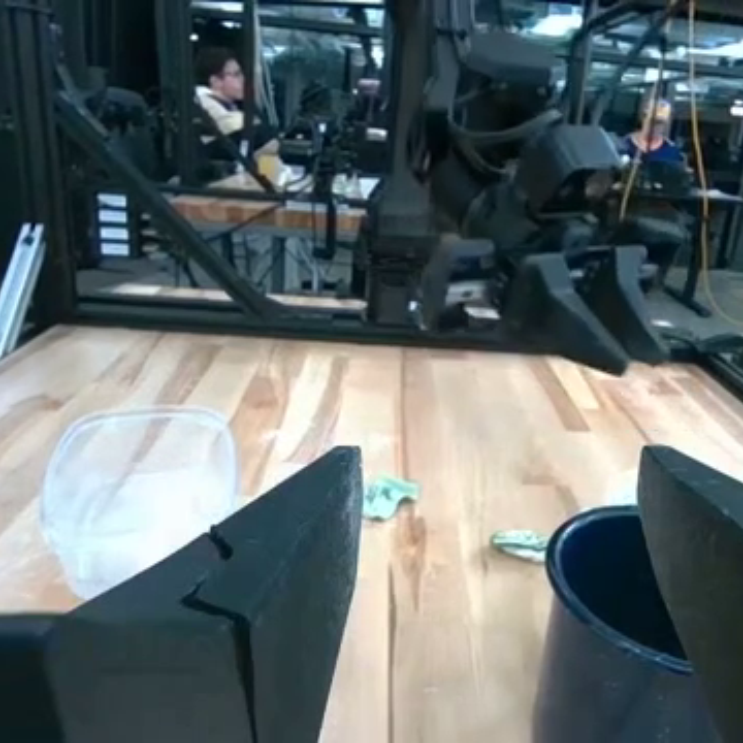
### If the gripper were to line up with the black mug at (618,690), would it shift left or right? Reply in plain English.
Easy: right.

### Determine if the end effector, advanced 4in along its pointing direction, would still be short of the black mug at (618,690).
no

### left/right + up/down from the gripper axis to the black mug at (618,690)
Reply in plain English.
It's 1.4in to the right and 3.6in down in the gripper's frame.

